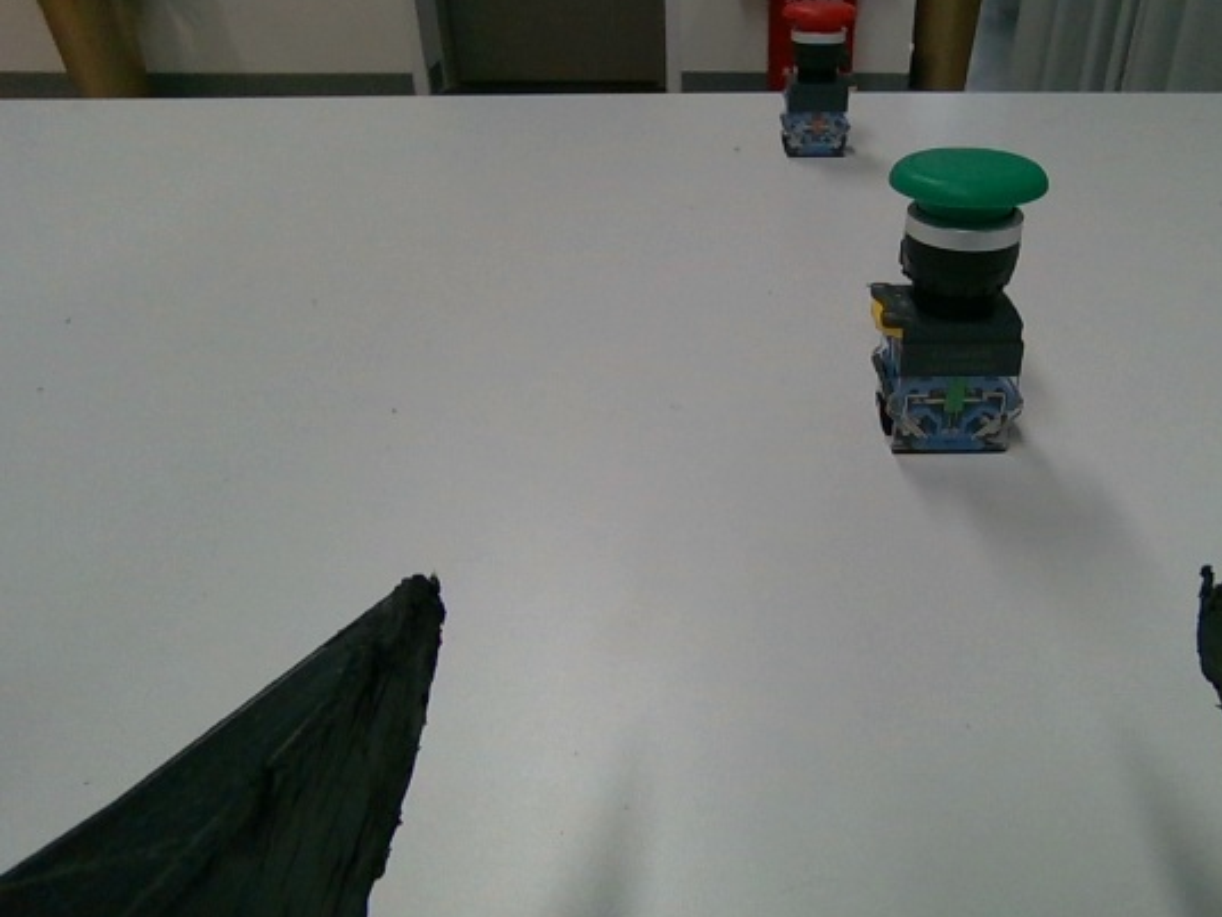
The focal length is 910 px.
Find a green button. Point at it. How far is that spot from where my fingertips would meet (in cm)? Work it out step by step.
Where the fingertips would meet: pixel (802, 604), depth ≈ 10.0 cm
Green button: pixel (965, 185), depth ≈ 21.3 cm
Ahead = object depth - fingertip depth = 21.3 - 10.0 = 11.3 cm
Right of the fingertips ≈ 4.7 cm
Down from the fingertips ≈ -7.3 cm
Straight-line distance = sqrt(ahead^2 + right^2 + down^2) = sqrt(11.3^2 + 4.7^2 + (-7.3)^2) = 14.3 cm
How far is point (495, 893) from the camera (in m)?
0.150
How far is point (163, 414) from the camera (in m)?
0.280
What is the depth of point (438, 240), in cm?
40.1
